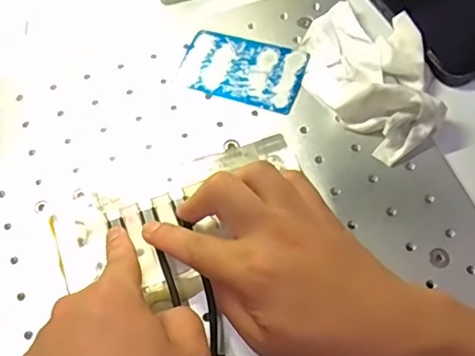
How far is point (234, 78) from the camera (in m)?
0.389
